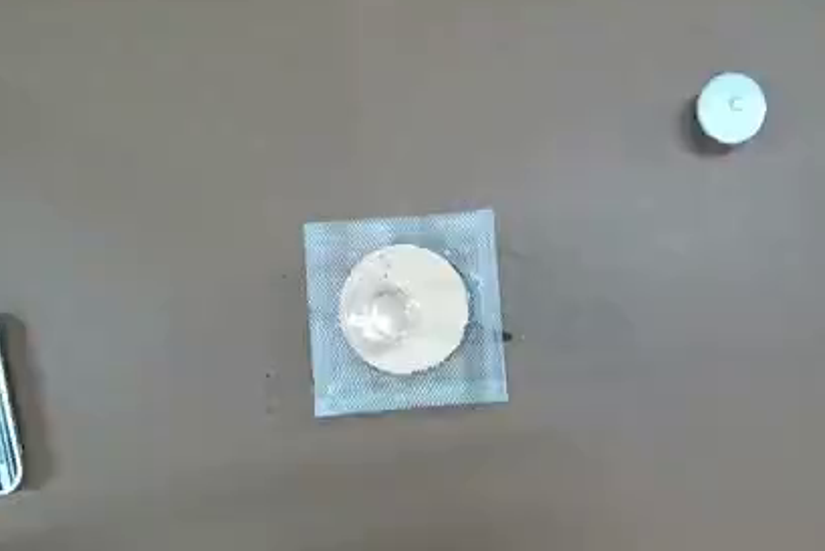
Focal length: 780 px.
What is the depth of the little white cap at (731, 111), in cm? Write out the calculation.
True size ≈ 5.2 cm
Edge pixels: (731, 73), (731, 144)
Size in the image = 144 − 73 = 71 px
Distance from the camera = focal length × true size ÷ size in the image = 780 × 5.2 ÷ 71 = 57.1 cm
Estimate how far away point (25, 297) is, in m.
0.639
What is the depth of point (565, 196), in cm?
62.8
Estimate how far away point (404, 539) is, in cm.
64.5
